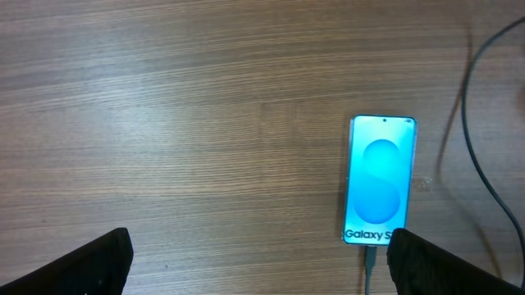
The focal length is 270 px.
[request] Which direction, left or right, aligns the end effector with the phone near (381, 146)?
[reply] right
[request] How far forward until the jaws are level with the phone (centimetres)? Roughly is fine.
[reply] 19
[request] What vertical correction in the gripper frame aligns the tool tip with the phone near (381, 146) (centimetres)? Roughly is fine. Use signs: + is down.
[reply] 5
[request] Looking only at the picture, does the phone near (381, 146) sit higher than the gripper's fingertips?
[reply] yes
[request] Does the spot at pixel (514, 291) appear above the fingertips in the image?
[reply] no
